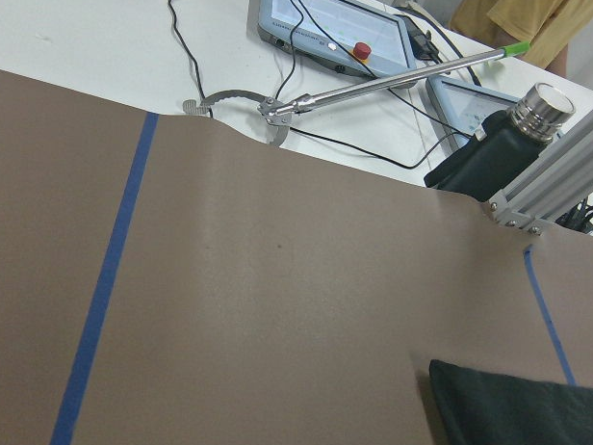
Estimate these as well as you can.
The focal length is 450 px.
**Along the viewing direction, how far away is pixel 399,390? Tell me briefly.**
Pixel 399,390 has a depth from the camera of 32.9 centimetres.

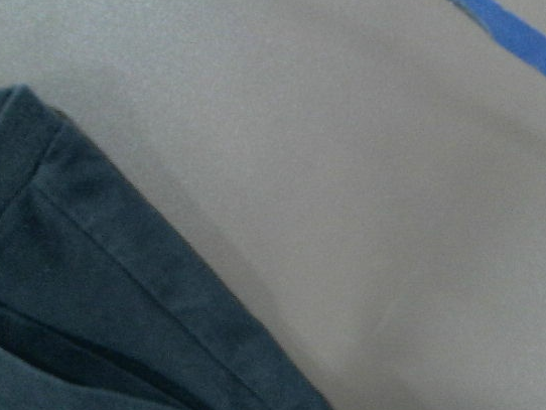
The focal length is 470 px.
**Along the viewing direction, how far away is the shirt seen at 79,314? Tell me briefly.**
The shirt seen at 79,314 has a depth from the camera of 14.6 centimetres.

